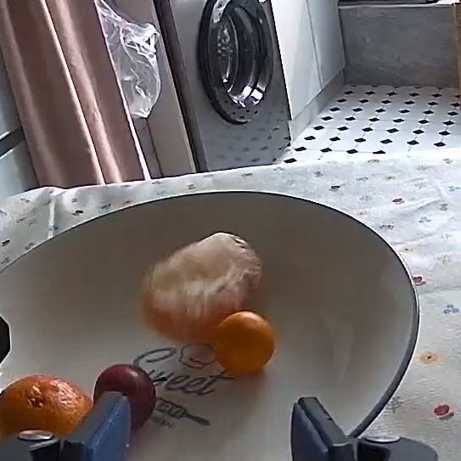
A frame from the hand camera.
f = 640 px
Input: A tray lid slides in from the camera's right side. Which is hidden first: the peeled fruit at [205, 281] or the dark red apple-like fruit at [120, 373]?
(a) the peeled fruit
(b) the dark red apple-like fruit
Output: a
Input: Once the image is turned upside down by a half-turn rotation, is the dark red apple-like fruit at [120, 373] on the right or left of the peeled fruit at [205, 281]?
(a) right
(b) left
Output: a
